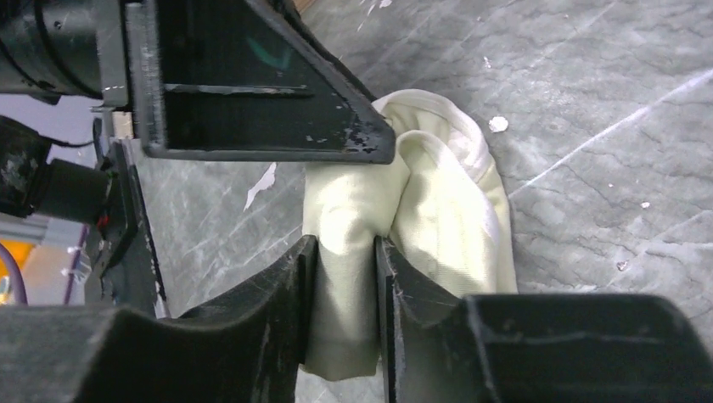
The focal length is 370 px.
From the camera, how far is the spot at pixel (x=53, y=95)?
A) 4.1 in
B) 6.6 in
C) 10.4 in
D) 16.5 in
B)
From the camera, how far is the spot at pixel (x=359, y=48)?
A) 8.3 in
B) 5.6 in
A)
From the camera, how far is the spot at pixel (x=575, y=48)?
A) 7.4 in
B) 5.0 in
B)
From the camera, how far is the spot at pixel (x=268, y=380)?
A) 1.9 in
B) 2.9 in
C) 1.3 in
B)
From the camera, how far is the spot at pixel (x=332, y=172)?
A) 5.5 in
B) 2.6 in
A)
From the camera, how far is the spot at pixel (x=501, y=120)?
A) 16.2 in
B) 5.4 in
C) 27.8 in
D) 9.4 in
B)
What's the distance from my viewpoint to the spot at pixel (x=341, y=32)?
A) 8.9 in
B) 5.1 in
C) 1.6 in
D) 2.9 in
A)
